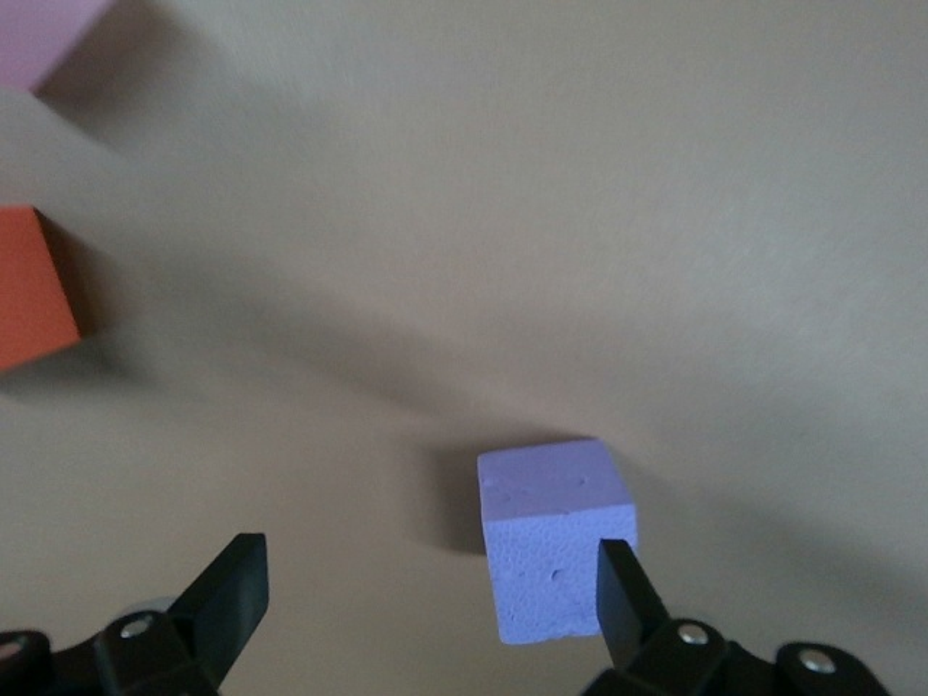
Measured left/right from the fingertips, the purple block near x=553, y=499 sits 4cm right.
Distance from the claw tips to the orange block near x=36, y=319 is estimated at 19cm.
